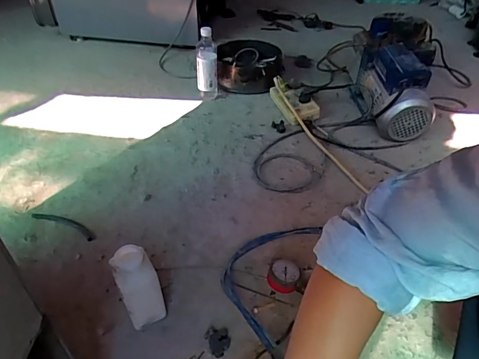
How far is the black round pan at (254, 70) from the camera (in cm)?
130.0
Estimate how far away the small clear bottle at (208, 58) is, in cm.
117.6
